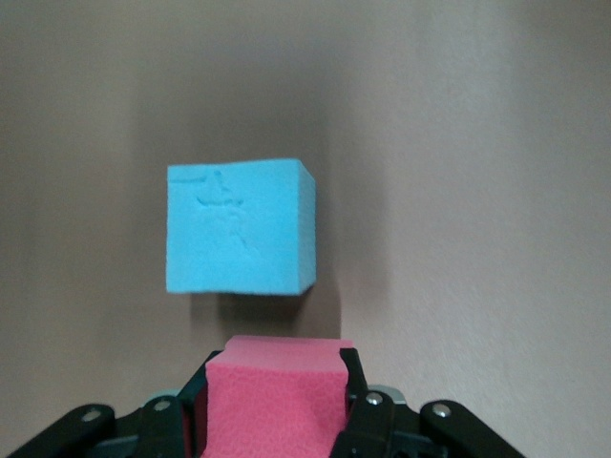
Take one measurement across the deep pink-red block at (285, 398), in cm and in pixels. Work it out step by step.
Physical span ~ 4.8 cm
Opposite edges: (208, 396), (345, 400)
Span in the image = sqrt((345 - 208)**2 + (400 - 396)**2) = 137 px
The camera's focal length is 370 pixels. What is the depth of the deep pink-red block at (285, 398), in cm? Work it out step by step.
Distance from the camera = focal length * physical span / span in the image = 370 * 4.8 / 137 = 13.0 cm
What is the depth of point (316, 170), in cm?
21.6
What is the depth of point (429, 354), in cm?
20.0
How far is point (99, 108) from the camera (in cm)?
24.2
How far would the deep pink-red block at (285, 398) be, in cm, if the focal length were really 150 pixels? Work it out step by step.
Distance from the camera = focal length * physical span / span in the image = 150 * 4.8 / 137 = 5.3 cm
